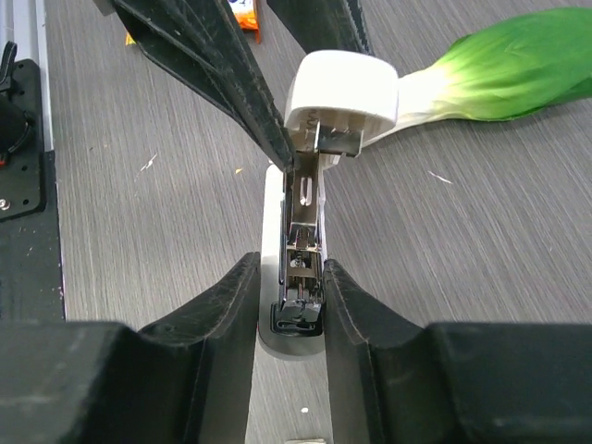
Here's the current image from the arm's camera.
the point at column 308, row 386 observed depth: 29.5 centimetres.
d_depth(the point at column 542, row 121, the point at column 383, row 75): 26.4 centimetres.
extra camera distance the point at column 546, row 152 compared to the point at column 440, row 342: 30.9 centimetres.
